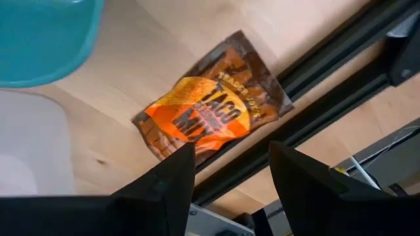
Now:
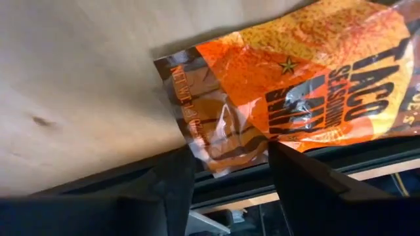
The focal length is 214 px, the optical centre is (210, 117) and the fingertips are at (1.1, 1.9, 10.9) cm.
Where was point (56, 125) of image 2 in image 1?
[106, 162]
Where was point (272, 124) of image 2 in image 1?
[186, 135]
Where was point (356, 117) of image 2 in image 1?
[228, 120]
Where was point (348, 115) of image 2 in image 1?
[222, 120]
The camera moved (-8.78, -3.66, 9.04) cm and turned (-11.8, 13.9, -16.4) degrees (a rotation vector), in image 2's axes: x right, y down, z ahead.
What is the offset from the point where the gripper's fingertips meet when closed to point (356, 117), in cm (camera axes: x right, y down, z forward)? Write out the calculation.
Match in image 1: (228, 120)
Lens distortion: small
Without the rotation = (228, 120) rotated by (11.8, -13.9, 16.4) degrees = (181, 73)
Parallax in x = 181 - 356 = -175 px
Pixels from centre = 181 - 210 = -29 px
Depth = (focal length * move right - pixels from centre * move ahead) / parallax = (214 * (-8.78) - (-29) * 9.04) / (-175) = (-1878.92 - (-262.16)) / (-175) = -1616.76 / (-175) = 9.2 cm
Right of the camera = (x - centre x) * depth / focal length = (356 - 210) * 9.2 / 214 = 6.3 cm
Down from the camera = (y - centre y) * depth / focal length = (117 - 117) * 9.2 / 214 = 0.0 cm
Offset = (right, down, depth) - fingertips = (6.3, 0.0, 9.2) - (1.1, 1.9, 10.9) = (5.2, -1.9, -1.7) cm
Between the fingers? no
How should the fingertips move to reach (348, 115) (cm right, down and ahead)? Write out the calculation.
Match in image 1: (222, 120)
Lens distortion: small
Without the rotation = (222, 120) rotated by (11.8, -13.9, 16.4) degrees = (175, 71)
Parallax in x = 175 - 348 = -173 px
Pixels from centre = 175 - 210 = -35 px
Depth = (focal length * move right - pixels from centre * move ahead) / parallax = (214 * (-8.78) - (-35) * 9.04) / (-173) = (-1878.92 - (-316.4)) / (-173) = -1562.52 / (-173) = 9.0 cm
Right of the camera = (x - centre x) * depth / focal length = (348 - 210) * 9.0 / 214 = 5.8 cm
Down from the camera = (y - centre y) * depth / focal length = (115 - 117) * 9.0 / 214 = -0.1 cm
Offset = (right, down, depth) - fingertips = (5.8, -0.1, 9.0) - (1.1, 1.9, 10.9) = (4.7, -2.0, -1.9) cm
Between the fingers? no
